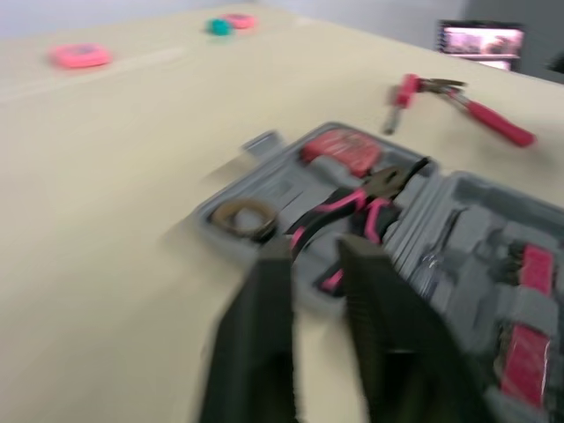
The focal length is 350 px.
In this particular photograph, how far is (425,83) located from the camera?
0.49 metres

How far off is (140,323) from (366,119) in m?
0.33

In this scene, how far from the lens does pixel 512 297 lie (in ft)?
0.64

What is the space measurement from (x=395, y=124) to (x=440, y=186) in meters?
0.14

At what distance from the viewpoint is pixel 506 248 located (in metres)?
0.23

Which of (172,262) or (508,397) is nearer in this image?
(508,397)

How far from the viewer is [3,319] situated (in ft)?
0.59

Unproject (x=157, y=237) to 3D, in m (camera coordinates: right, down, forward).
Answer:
(-0.084, 0.017, 0.229)

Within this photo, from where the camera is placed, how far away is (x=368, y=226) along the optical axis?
22.9 centimetres

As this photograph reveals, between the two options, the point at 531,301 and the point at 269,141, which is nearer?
the point at 531,301

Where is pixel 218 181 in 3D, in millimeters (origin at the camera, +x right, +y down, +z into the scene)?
(-54, -25, 284)

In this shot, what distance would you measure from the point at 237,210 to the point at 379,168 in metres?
0.14

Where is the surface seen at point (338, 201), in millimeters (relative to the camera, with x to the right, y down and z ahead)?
(39, -8, 242)

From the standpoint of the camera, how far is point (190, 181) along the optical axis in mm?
281

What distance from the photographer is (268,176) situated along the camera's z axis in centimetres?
27.9

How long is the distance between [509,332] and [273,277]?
0.549 ft

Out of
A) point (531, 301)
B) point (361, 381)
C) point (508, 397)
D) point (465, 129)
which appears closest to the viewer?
point (361, 381)

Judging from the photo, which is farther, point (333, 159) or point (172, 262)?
point (333, 159)

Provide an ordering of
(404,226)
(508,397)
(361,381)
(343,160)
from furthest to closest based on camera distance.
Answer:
1. (343,160)
2. (404,226)
3. (508,397)
4. (361,381)

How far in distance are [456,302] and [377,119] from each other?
264mm

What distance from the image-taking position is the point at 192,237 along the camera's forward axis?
0.759ft

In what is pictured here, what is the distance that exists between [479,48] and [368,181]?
2.918 feet

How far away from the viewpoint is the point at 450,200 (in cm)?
26.8
